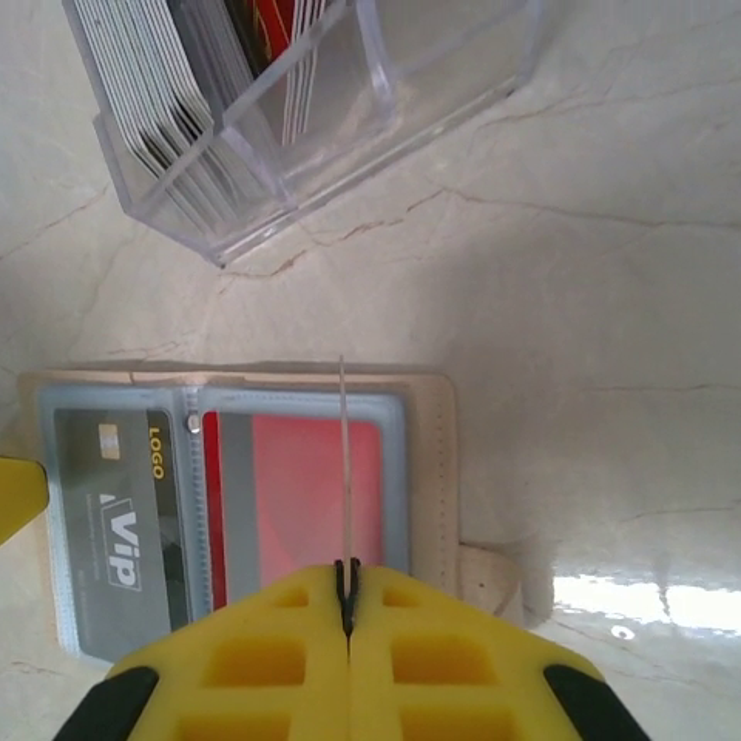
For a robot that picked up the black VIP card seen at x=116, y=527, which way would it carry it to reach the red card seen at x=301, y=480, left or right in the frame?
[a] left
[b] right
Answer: [b]
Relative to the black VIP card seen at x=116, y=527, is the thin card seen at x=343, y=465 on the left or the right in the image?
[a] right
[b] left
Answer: [a]
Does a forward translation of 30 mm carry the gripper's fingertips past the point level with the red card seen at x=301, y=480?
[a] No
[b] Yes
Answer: [a]
